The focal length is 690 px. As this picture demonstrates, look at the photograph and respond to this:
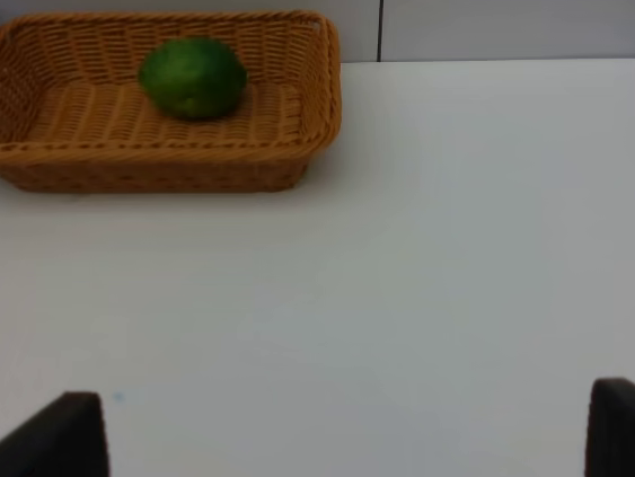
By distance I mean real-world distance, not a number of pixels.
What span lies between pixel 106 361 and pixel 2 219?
16.9 centimetres

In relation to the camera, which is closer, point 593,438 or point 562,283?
point 593,438

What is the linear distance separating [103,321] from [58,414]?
0.39 metres

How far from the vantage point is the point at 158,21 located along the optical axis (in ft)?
2.07

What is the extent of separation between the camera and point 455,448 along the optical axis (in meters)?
0.41

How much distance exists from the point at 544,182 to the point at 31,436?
0.53m

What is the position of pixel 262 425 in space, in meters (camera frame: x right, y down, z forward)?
(-0.034, 0.114, 0.418)

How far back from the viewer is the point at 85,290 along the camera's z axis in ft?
1.62

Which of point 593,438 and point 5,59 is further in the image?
point 5,59

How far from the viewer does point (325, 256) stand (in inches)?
20.25

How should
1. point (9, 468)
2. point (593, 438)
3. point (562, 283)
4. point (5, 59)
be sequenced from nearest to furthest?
point (9, 468) → point (593, 438) → point (562, 283) → point (5, 59)

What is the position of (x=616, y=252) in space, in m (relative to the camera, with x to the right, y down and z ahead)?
(0.224, 0.010, 0.516)

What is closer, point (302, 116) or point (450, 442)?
point (450, 442)

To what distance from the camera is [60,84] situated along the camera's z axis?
66.5cm

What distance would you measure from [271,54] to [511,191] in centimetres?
25.9

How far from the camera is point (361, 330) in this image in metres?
0.47

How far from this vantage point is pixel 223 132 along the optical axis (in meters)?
0.61

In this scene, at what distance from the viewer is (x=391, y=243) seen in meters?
0.52

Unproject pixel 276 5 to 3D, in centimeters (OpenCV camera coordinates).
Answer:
(-3.8, -21.9, 65.0)

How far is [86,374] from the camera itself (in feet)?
1.46

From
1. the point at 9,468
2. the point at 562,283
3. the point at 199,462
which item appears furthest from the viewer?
the point at 562,283

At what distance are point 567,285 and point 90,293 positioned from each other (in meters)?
0.34

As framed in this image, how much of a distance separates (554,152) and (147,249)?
1.154ft
